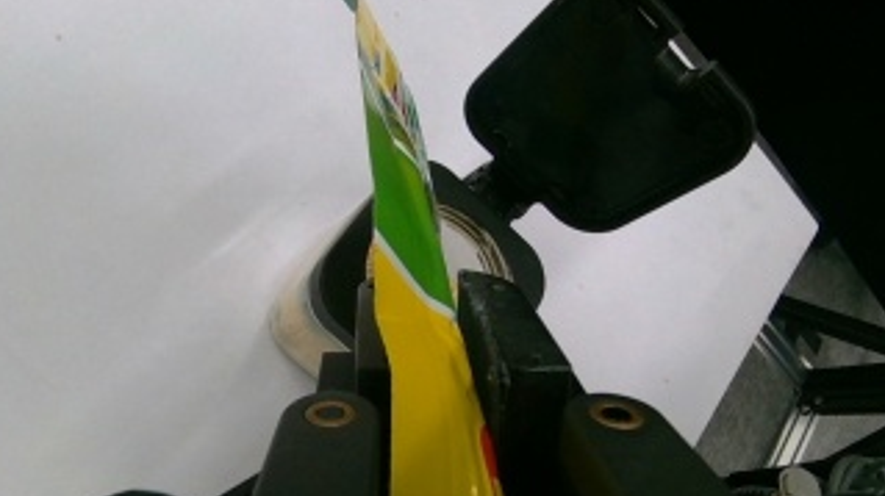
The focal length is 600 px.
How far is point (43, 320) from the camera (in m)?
0.236
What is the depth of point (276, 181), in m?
0.282
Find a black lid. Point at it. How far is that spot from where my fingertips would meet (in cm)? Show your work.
Where the fingertips would meet: at (428, 324), depth: about 11.2 cm
Black lid: at (608, 126), depth: about 19.0 cm
Ahead = object depth - fingertip depth = 19.0 - 11.2 = 7.8 cm
Right of the fingertips: about 6.4 cm
Down from the fingertips: about -6.1 cm
Distance = sqrt(ahead^2 + right^2 + down^2) = sqrt(7.8^2 + 6.4^2 + (-6.1)^2) = 11.8 cm
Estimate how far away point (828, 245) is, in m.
1.413
